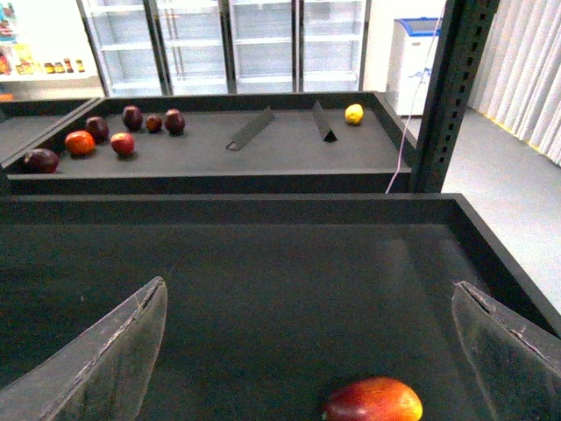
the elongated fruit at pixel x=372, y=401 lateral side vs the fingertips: Right.
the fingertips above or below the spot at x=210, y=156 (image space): Below.
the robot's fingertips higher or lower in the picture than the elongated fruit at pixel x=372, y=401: Higher.
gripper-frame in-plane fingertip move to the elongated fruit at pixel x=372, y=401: Right by 103 millimetres, then down by 335 millimetres.
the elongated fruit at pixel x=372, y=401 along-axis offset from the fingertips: 174 millimetres.
